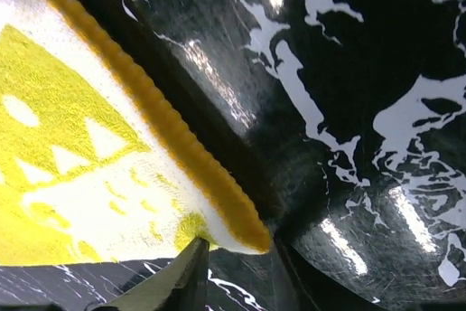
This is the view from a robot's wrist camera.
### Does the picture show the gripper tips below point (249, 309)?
No.

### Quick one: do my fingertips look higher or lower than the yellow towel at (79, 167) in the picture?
Lower.

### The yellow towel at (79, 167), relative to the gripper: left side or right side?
Left.

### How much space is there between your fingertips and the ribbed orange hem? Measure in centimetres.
~3.2cm.

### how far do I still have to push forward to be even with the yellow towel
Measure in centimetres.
~2.7cm.

